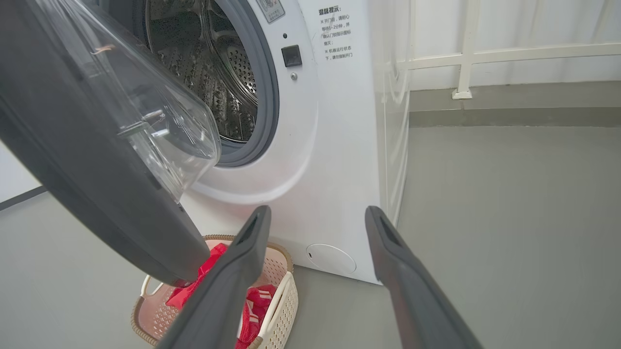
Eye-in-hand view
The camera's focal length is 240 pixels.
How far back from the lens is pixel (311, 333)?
It's about 16.6 in away.
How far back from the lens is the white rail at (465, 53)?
It's about 30.9 in away.
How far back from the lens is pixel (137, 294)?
It's about 22.7 in away.
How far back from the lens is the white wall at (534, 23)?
It's about 27.7 in away.
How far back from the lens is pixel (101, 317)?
It's about 21.2 in away.
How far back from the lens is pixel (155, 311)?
It's about 16.9 in away.
